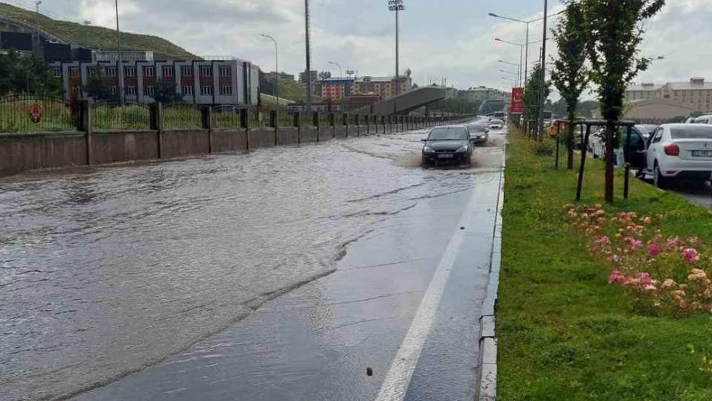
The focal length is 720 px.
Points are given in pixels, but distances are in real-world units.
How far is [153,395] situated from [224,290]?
2.75 metres

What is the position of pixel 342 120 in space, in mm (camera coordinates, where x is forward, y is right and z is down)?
(60506, -1113, -6743)

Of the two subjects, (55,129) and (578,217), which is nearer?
(578,217)

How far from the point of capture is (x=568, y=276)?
7.42 m

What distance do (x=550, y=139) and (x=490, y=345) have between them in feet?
126

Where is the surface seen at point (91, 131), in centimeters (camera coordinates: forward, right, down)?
(2412, -887, -230)

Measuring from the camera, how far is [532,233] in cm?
1009

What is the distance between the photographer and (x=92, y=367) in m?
5.18

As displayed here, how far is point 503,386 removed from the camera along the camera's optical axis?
15.1 feet

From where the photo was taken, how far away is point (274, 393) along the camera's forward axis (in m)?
4.73

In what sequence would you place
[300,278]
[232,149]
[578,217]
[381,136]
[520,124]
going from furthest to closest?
[520,124] > [381,136] > [232,149] > [578,217] > [300,278]

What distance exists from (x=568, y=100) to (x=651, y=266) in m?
17.5

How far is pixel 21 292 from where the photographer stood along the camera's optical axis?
727 cm

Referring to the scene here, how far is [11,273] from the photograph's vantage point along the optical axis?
26.4 feet

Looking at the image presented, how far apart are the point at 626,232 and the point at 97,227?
25.9 ft

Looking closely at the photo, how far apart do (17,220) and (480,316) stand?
29.0ft

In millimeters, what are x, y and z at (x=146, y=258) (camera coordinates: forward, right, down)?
(8996, -2614, 718)

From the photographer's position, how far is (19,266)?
839 centimetres

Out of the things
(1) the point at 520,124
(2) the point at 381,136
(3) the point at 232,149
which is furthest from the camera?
(1) the point at 520,124

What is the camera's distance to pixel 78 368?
16.9 ft

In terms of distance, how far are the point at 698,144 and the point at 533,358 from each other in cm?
1299

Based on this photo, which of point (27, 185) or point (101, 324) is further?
point (27, 185)

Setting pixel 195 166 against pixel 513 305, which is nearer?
pixel 513 305
